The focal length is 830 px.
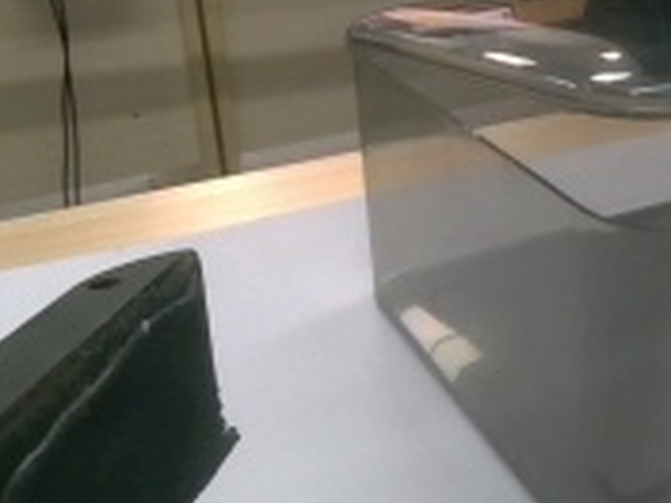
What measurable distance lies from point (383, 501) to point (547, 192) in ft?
0.34

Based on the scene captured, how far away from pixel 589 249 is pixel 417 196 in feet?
0.29

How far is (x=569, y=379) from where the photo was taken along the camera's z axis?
189 millimetres

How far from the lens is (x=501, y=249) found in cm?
20.6

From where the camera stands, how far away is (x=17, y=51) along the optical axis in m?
1.36

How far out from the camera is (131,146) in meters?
1.50

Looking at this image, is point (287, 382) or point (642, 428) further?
point (287, 382)

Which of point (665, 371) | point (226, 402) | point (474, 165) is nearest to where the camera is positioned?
point (665, 371)

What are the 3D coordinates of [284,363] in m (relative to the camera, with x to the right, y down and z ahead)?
(-0.016, 0.038, 0.291)

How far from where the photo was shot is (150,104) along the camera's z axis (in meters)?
1.48

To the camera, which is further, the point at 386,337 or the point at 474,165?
the point at 386,337

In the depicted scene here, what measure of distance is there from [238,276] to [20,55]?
1.15 m

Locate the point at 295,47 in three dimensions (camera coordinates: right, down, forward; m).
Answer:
(-0.066, -0.372, 1.549)

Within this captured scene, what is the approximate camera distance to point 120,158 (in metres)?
1.50

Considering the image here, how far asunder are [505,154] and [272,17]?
1.38m

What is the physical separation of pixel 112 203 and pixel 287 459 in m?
0.25

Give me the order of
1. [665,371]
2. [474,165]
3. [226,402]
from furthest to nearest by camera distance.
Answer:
[226,402], [474,165], [665,371]

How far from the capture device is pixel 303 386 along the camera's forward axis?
0.28 metres

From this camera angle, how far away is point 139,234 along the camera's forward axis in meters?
0.42

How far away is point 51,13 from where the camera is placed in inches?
53.11

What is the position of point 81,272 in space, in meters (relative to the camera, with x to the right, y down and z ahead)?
(-0.097, 0.008, 0.358)

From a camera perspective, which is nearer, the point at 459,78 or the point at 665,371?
the point at 665,371

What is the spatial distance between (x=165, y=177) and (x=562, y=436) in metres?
1.40
